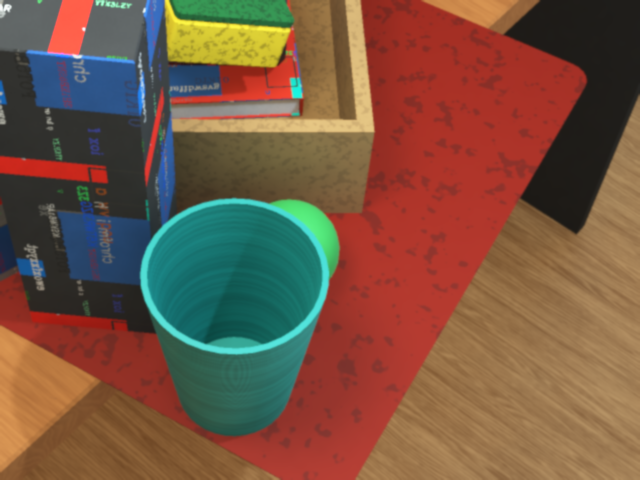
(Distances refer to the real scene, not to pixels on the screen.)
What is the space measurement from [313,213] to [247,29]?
0.118m

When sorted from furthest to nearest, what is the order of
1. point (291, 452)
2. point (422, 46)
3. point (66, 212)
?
point (422, 46) > point (291, 452) > point (66, 212)

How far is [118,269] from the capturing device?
598mm

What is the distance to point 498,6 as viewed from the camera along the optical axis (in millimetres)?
827

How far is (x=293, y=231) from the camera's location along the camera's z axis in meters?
0.568

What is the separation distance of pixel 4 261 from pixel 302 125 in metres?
0.185

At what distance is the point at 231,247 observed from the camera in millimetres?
592

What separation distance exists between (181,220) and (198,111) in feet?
0.618

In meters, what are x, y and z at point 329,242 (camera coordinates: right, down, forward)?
(0.005, 0.001, 0.637)

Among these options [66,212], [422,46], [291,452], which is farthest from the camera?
[422,46]

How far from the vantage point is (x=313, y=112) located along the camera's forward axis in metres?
0.750

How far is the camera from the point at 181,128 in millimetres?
640

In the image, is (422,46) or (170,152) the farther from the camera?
(422,46)

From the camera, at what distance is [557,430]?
1.361 meters

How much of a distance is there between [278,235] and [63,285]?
124 mm

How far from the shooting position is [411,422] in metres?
1.355

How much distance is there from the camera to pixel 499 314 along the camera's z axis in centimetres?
145.2

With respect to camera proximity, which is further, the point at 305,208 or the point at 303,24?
the point at 303,24

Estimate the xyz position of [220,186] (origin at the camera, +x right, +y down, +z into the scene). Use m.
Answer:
(-0.059, -0.032, 0.680)

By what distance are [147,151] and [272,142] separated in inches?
5.08

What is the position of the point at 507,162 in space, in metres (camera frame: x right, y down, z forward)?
(0.120, -0.050, 0.740)

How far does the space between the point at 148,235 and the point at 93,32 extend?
0.123 m
